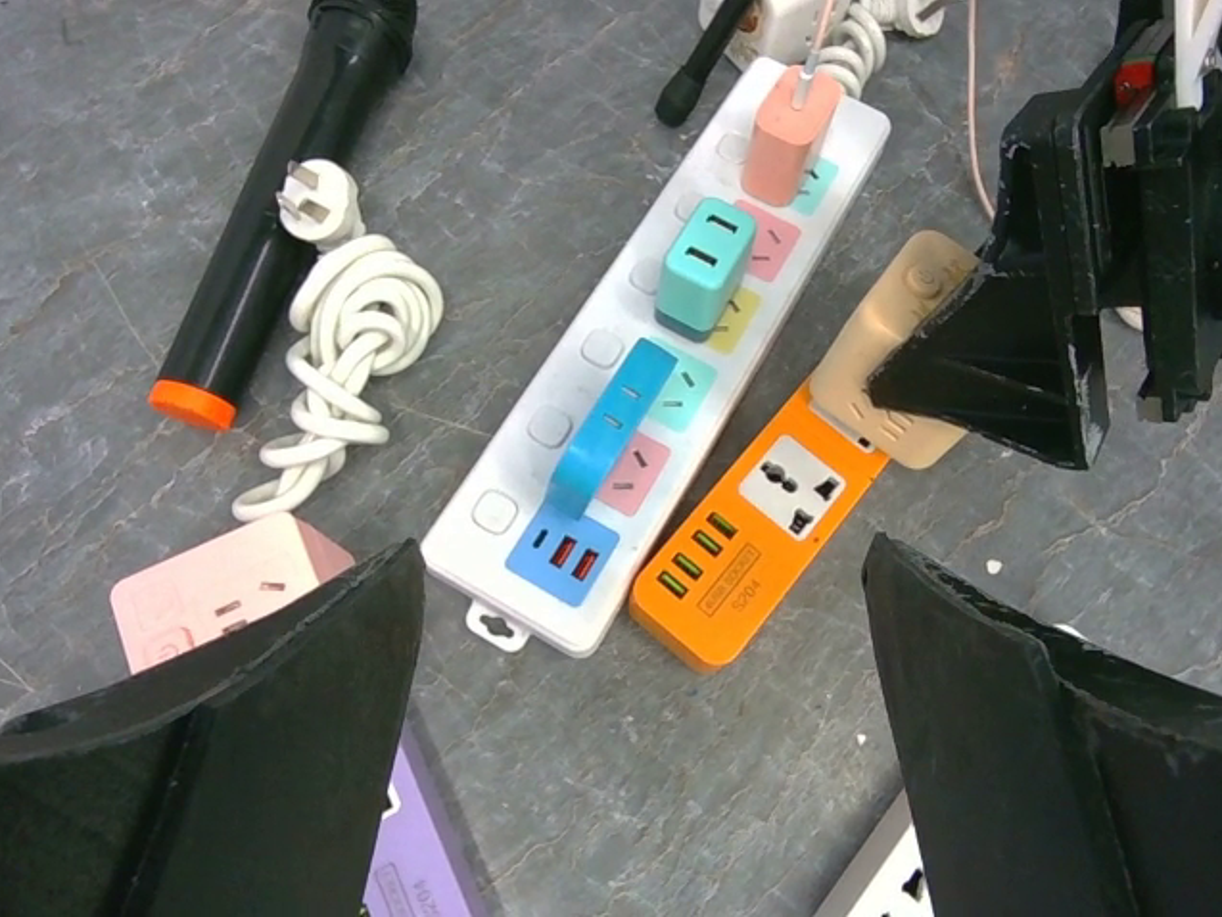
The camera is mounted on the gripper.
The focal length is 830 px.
**Going by the picture alone, is the plug at pixel (319, 215) up or down from the white power strip at pixel (484, 541)? One word.**
up

**Without touching the camera, which way should the plug at pixel (319, 215) be moved sideways so that it's centred horizontally in the frame?**
right

**Is the plug at pixel (319, 215) too wide for the jaws at an opening of 1.5 cm? (yes/no)**
Yes.

